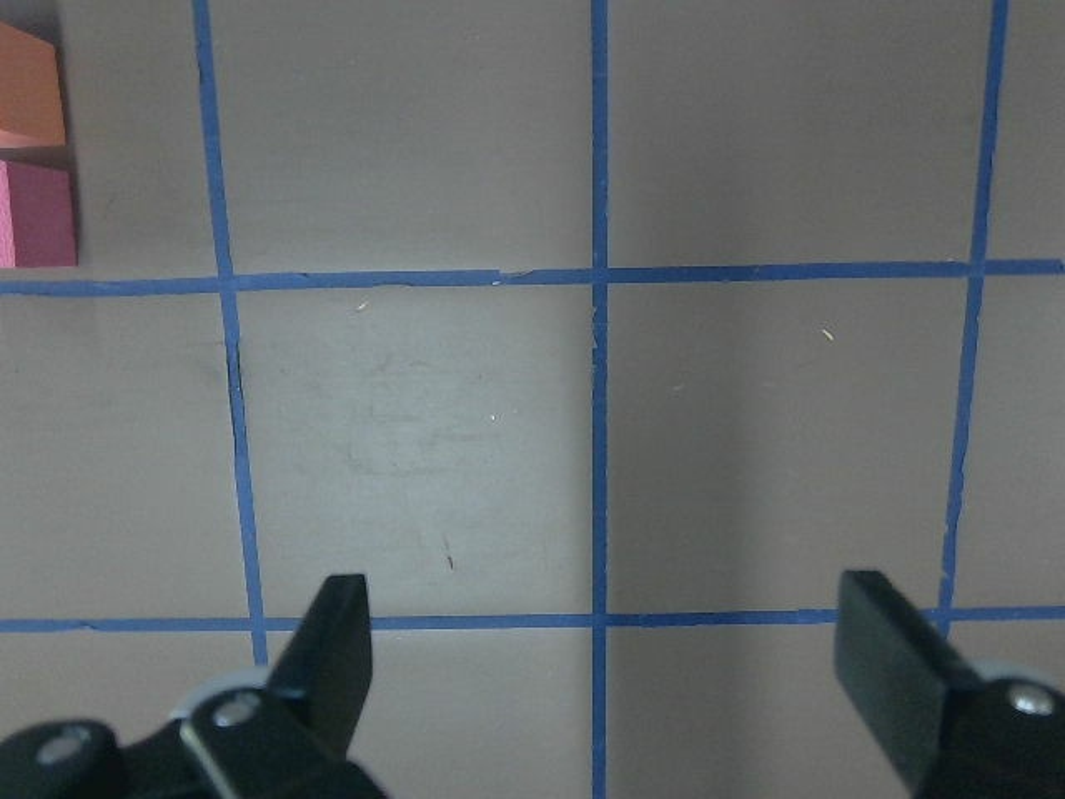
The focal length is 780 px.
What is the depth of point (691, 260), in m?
0.497
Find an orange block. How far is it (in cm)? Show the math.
Position in the image: (30, 109)
Opposite edges: (32, 37), (32, 145)
Span in the image = 145 − 37 = 108 px
Real span ≈ 6.3 cm
Distance from the camera = focal length × real span ÷ span in the image = 780 × 6.3 ÷ 108 = 45.5 cm
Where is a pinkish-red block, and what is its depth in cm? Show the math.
Position in the image: (35, 192)
Opposite edges: (38, 167), (38, 265)
Span in the image = 265 − 167 = 98 px
Real span ≈ 5.8 cm
Distance from the camera = focal length × real span ÷ span in the image = 780 × 5.8 ÷ 98 = 46.2 cm
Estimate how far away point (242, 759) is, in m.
0.089
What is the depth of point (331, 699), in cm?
12.0
